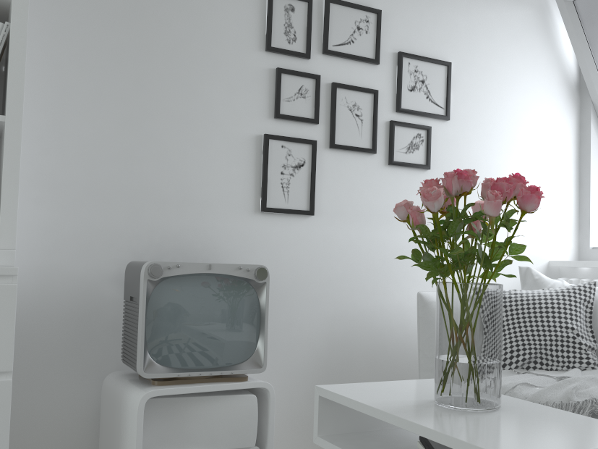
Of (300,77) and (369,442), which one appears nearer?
(369,442)

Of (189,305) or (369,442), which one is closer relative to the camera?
(369,442)

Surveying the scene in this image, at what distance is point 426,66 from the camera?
2904 millimetres

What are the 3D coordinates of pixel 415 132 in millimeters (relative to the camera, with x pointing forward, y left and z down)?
(2864, -515, -405)

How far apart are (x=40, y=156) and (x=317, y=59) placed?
1.17 meters

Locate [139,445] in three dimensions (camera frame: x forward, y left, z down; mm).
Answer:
(1820, 459, 635)

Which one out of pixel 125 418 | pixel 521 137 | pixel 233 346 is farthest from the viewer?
pixel 521 137

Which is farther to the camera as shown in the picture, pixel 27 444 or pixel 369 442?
pixel 27 444

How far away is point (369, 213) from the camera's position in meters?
2.75

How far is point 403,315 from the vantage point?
2.80 metres

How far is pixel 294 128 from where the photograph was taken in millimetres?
2594

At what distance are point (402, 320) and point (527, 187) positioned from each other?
135 centimetres

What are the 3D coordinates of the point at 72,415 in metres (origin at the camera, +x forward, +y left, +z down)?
(2.15, 0.77, 0.65)

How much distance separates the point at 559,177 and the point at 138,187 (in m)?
2.14

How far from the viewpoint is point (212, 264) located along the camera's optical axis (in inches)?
78.4

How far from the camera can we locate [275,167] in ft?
8.31

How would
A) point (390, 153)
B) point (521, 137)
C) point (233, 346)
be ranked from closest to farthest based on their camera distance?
point (233, 346) → point (390, 153) → point (521, 137)

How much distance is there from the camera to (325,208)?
2645mm

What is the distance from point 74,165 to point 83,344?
2.02ft

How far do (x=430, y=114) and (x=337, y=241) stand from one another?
749 mm

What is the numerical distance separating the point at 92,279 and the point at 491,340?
134 cm

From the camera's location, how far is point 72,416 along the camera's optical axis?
84.6 inches

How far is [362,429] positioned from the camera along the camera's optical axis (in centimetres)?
186
